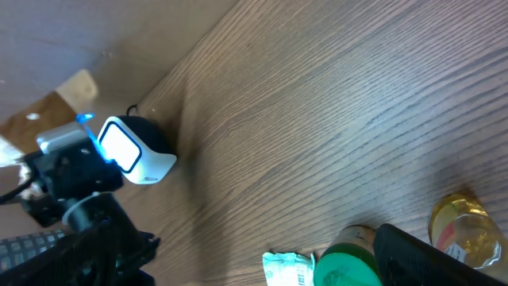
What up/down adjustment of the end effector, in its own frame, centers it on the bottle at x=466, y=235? down 7.8 cm
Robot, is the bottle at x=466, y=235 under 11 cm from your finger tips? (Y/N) N
